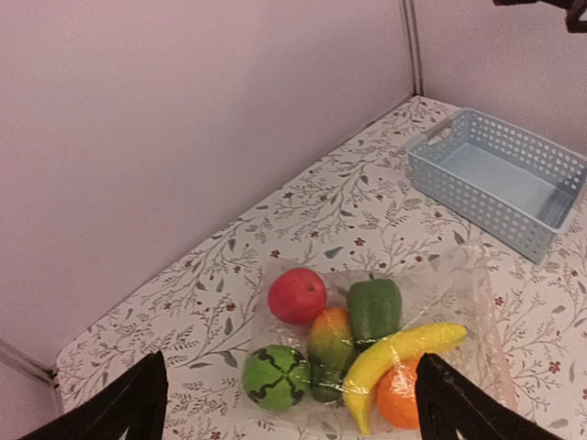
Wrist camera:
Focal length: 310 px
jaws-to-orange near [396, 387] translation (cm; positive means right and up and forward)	+10.3, -17.7, +10.4
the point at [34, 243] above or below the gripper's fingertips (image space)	above
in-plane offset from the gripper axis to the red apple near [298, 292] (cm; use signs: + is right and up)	+0.9, -15.6
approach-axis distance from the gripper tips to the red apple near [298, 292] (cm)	23.3
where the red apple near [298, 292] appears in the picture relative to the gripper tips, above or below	above
